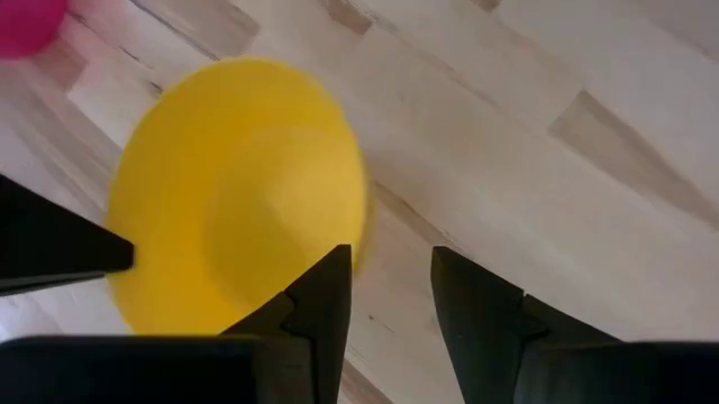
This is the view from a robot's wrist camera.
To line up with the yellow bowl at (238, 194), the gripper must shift left.
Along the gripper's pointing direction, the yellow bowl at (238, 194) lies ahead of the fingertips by 63 mm.
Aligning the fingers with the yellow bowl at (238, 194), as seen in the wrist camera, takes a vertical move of 3 mm up.
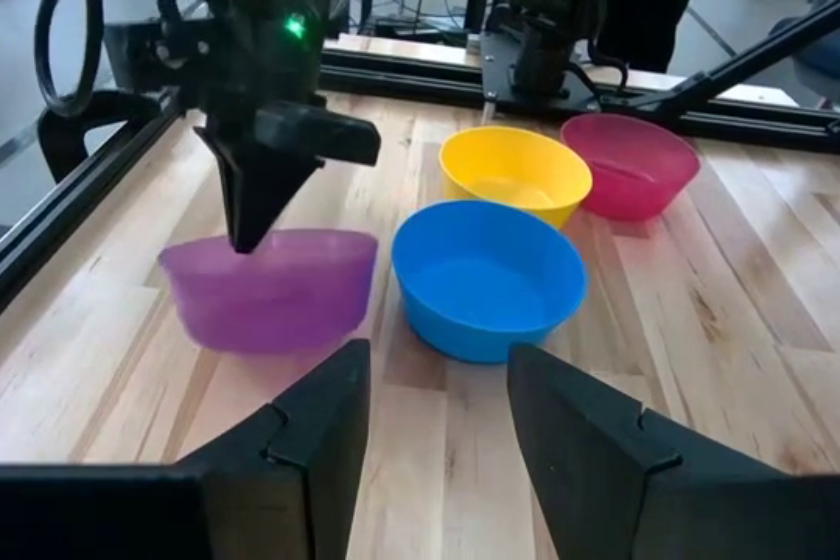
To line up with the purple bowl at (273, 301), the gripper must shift left.
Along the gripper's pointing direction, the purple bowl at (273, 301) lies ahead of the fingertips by 166 mm.
